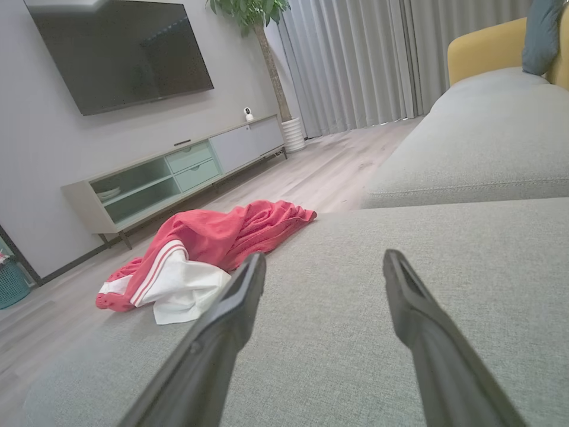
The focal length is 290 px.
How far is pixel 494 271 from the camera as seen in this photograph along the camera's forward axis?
23.5 centimetres

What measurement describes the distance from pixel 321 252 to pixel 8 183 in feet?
7.522

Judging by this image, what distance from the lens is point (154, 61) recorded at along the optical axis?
8.419ft

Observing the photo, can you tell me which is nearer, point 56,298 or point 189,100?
point 56,298

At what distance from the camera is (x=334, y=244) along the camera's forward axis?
386 millimetres

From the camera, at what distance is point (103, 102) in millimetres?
2260

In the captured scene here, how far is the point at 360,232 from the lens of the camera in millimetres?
398

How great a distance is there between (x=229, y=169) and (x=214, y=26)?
1542 mm

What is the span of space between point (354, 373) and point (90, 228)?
240.6 centimetres

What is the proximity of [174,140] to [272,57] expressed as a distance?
163.4 centimetres

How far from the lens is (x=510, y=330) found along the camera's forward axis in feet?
0.591

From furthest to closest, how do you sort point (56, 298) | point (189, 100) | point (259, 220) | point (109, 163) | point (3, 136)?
1. point (189, 100)
2. point (109, 163)
3. point (3, 136)
4. point (56, 298)
5. point (259, 220)

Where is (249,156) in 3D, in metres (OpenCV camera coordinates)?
(-0.327, -0.544, 2.942)

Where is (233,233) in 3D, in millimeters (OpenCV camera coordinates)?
(-70, 29, 414)

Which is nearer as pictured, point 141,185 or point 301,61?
point 141,185

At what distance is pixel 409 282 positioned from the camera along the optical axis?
0.277 feet

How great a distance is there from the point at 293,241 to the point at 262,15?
11.555ft

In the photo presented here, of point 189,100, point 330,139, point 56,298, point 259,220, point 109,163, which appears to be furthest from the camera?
point 330,139

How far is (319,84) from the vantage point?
13.062 ft

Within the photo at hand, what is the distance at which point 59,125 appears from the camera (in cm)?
212.3

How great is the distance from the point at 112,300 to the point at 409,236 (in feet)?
1.373

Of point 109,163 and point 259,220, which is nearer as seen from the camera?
point 259,220

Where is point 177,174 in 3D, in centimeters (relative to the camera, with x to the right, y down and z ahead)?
(-80.3, -28.9, 235.6)
